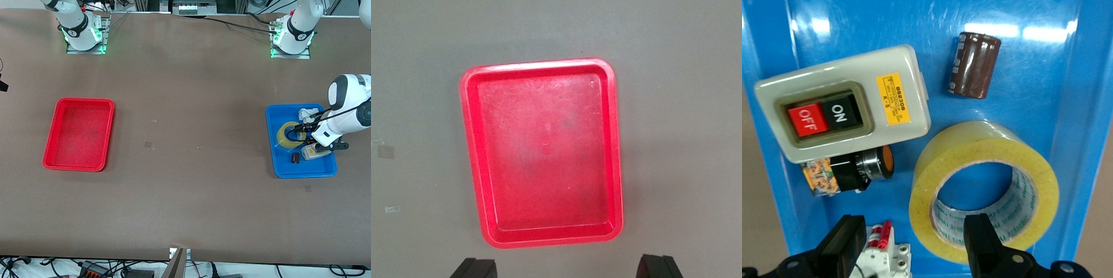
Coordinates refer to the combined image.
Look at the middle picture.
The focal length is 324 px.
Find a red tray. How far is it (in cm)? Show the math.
Position in the image: (542, 151)
Edge pixels: (536, 62), (549, 245)
Apparent span = sqrt((549 - 536)^2 + (245 - 62)^2) = 183 px
Real span: about 33.1 cm
Distance from the camera = focal length * real span / apparent span = 324 * 33.1 / 183 = 58.6 cm
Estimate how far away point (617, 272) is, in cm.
65.4
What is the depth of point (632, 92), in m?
0.574
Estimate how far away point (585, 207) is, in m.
0.619
